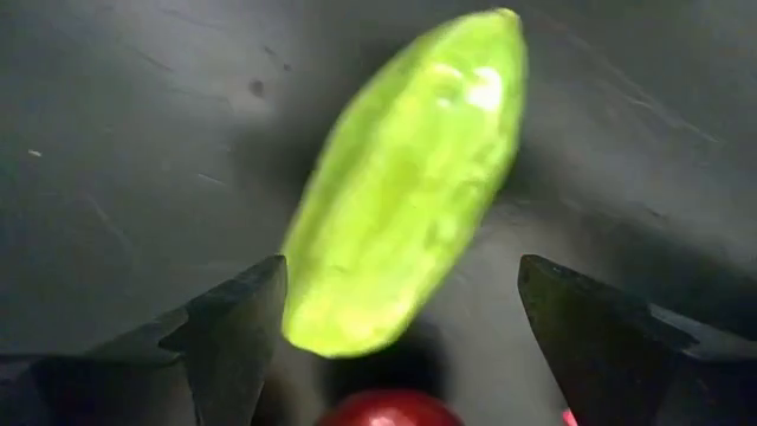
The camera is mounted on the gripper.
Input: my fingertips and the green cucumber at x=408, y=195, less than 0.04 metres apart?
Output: Yep
